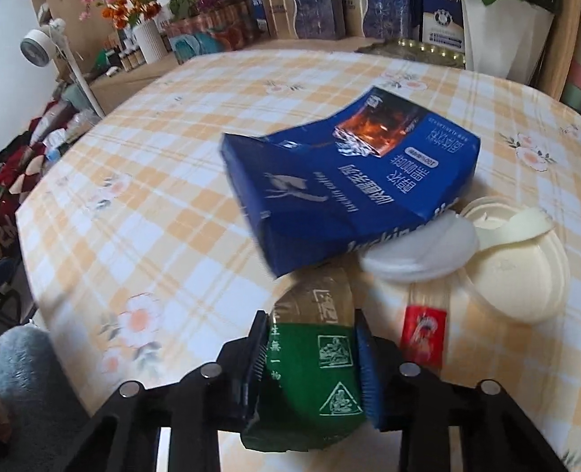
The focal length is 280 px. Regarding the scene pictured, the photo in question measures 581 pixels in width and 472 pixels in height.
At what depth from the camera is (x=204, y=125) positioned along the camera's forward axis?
11.62 inches

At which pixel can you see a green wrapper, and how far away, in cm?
(309, 367), 9.2 cm

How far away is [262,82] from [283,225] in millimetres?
315

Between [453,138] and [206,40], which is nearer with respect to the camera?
[453,138]

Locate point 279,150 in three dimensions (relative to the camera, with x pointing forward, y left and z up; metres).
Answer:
(0.188, 0.008, 0.060)

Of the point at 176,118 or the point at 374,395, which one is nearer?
the point at 374,395

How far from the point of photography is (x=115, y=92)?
3.315 ft

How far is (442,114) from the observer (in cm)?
24.3

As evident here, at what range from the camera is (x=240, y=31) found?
1.989 ft

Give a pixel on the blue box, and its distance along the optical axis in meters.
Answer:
(354, 179), 0.165 meters

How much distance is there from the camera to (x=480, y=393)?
57 millimetres

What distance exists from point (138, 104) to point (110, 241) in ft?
1.162

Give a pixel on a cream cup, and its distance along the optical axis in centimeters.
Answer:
[519, 273], 13.1 centimeters

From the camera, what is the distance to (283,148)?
197 mm

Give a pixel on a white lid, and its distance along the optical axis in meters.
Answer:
(421, 251), 0.120 meters

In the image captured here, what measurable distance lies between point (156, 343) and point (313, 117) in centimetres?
24.3

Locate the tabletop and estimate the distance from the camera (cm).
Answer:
(130, 188), 25.1 cm

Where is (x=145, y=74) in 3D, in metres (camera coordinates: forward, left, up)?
(0.795, 0.548, 0.605)

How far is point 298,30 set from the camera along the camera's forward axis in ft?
1.901

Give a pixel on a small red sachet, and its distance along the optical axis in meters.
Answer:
(423,336), 0.116 meters

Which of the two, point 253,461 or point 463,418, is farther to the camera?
point 253,461

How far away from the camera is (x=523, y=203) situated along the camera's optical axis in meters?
0.162

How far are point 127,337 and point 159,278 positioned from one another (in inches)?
1.90
